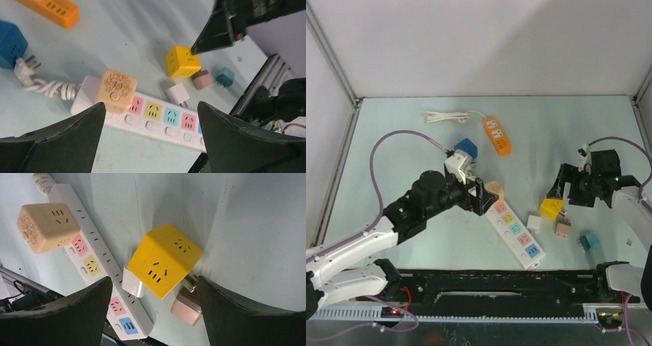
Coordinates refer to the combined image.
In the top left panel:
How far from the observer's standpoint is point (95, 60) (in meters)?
0.338

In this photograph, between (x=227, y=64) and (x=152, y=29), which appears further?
(x=227, y=64)

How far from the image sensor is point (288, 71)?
23.57 inches

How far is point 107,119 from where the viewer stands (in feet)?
0.905

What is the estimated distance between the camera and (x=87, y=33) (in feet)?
1.156

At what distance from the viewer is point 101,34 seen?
36.5cm

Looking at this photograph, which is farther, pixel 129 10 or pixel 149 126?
pixel 129 10

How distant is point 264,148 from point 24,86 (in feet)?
1.114

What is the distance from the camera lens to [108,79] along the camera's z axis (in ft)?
0.789

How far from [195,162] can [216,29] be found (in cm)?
27.8

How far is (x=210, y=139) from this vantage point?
118mm

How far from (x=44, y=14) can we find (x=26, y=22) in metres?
0.039

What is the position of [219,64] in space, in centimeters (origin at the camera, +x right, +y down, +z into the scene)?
(20.2, -7.0, 47.7)

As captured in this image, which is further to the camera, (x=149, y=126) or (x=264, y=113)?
(x=264, y=113)

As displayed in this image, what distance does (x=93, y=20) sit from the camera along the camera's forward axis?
0.370m

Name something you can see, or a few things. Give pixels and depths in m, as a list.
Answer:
- strip [159,124]: 0.308 m

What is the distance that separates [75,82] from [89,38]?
0.366 ft

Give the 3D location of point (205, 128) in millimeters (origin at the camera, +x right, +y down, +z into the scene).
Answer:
(42, 35, 128)
